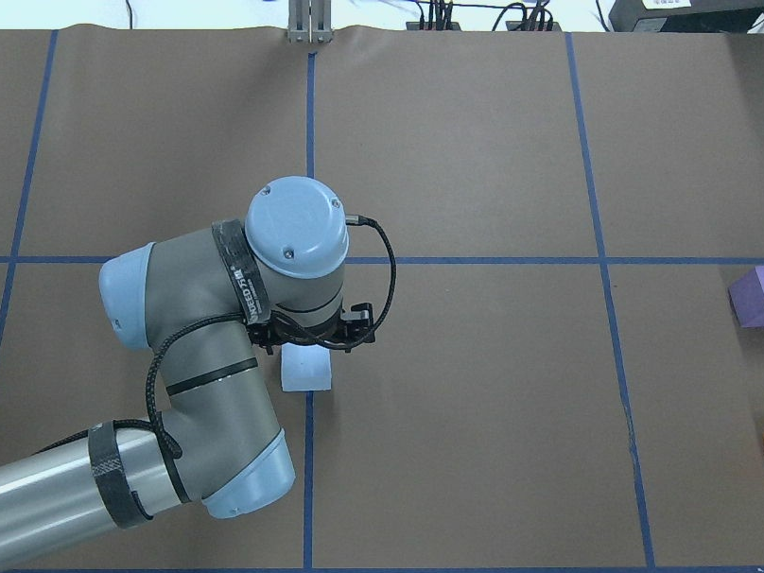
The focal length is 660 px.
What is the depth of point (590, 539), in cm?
77.2
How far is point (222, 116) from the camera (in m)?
0.981
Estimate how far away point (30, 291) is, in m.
0.875
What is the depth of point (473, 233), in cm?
91.5
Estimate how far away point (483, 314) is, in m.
0.869
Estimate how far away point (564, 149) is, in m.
0.973
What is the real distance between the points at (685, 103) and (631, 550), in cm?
67.0
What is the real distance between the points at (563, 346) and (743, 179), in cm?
38.8
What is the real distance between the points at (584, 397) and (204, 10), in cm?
93.8
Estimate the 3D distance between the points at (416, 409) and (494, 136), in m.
0.437
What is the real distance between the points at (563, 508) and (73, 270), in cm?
69.6
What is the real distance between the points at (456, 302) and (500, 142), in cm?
26.8
